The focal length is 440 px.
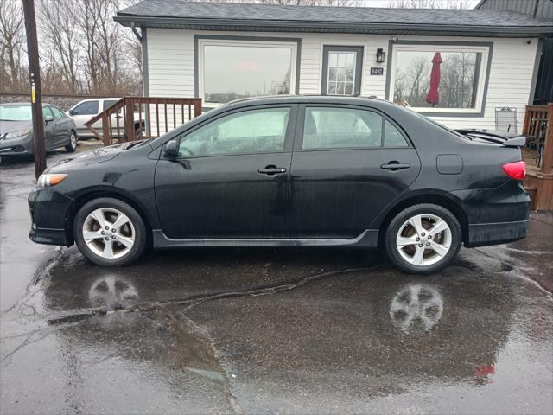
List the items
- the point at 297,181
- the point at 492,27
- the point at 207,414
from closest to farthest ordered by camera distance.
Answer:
the point at 207,414 < the point at 297,181 < the point at 492,27

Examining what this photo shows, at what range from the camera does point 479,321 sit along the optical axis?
3.37m

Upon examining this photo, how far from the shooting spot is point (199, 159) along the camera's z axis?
161 inches

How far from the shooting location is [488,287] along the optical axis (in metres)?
3.99

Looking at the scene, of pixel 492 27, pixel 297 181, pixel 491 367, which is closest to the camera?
pixel 491 367

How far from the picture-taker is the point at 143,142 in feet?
15.1

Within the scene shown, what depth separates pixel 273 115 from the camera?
416 centimetres

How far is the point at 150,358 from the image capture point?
2.82 metres

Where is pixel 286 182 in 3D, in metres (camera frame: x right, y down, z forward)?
(0.09, -0.22, 4.03)

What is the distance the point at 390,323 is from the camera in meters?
3.29

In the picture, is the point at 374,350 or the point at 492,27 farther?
the point at 492,27

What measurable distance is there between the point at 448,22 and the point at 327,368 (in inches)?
378

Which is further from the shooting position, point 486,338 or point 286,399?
point 486,338

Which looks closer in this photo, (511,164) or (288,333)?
(288,333)

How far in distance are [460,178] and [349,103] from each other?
123 centimetres

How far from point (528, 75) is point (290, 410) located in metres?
10.8

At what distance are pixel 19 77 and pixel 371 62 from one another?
25733mm

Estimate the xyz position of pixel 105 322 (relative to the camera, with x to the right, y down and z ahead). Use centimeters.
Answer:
(-125, 85, 325)

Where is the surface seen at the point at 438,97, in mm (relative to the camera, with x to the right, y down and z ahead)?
(3923, -2668, 10734)

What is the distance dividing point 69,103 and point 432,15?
57.4ft

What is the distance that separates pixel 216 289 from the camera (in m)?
3.84

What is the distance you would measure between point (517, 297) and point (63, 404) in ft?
11.5

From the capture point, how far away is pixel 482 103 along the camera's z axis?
10633mm
